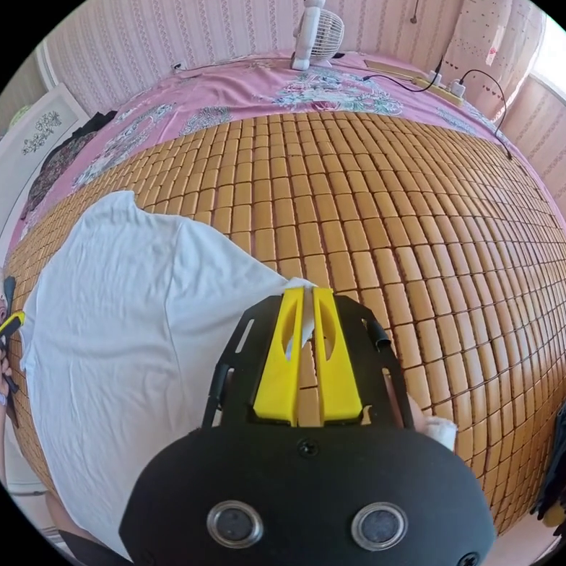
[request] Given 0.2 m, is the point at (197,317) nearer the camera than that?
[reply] Yep.
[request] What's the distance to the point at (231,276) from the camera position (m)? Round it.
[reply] The depth is 0.18 m.
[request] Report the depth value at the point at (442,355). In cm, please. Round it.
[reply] It's roughly 13 cm from the lens.
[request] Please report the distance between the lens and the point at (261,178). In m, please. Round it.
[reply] The point at (261,178) sits about 0.23 m away.
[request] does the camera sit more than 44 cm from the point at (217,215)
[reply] Nope.
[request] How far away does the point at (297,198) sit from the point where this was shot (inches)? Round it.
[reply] Roughly 8 in from the viewpoint.
